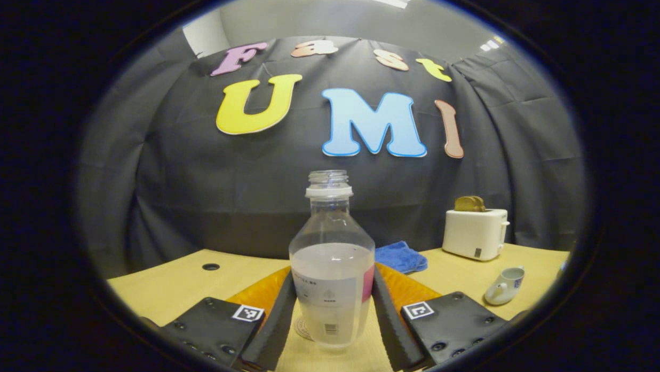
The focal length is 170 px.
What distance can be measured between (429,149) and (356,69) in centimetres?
52.3

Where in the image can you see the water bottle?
[332, 262]

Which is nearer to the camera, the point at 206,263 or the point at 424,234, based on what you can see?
the point at 206,263

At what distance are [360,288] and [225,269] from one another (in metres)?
0.51

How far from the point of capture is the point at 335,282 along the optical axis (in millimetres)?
87

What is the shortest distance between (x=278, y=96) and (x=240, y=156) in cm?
30.4

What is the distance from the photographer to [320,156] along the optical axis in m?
0.54

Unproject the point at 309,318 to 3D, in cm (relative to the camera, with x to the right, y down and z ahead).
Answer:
(-1.7, 12.3, 9.8)

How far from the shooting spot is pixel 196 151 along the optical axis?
20.34 inches

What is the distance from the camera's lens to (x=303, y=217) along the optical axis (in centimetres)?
52.6

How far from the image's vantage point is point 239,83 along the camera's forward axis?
0.57m

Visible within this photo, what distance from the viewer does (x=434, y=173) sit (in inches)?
22.44

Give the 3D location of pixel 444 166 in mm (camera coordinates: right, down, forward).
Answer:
(465, -93, 579)

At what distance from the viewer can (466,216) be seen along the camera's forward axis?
0.41 metres

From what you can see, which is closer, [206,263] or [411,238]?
[206,263]

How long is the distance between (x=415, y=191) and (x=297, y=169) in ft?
1.37

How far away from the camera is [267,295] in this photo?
8.0 centimetres

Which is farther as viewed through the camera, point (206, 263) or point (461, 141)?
point (461, 141)
